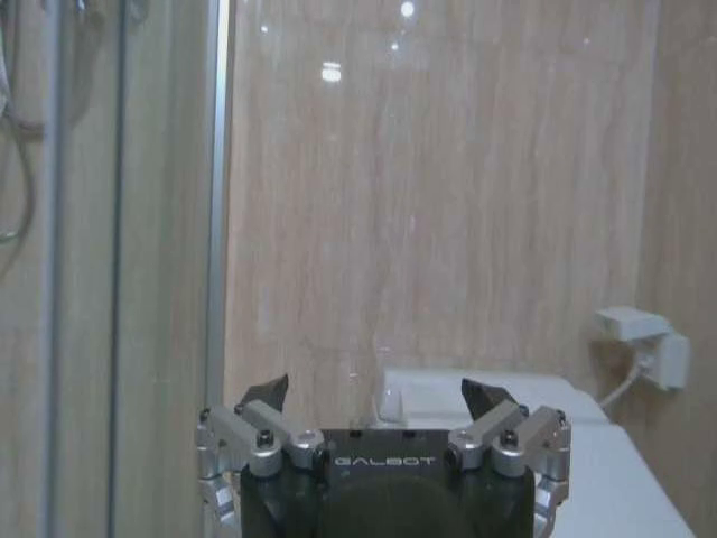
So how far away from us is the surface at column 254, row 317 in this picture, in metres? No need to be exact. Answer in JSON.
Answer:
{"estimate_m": 0.81}
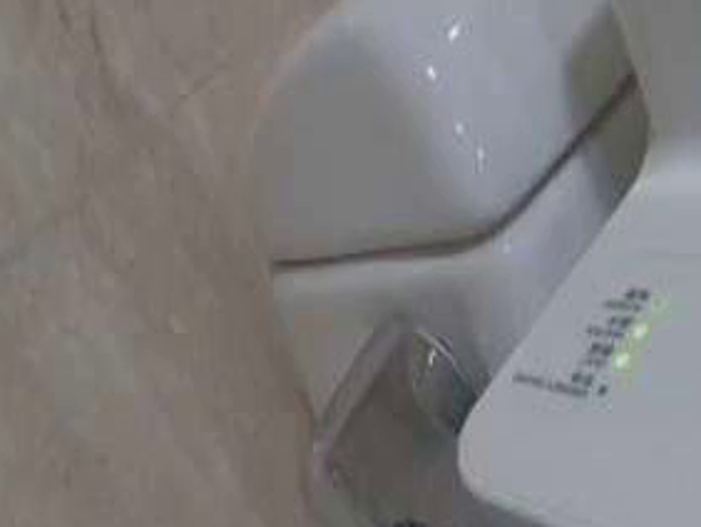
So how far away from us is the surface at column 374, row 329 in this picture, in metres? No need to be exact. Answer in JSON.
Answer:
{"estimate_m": 0.31}
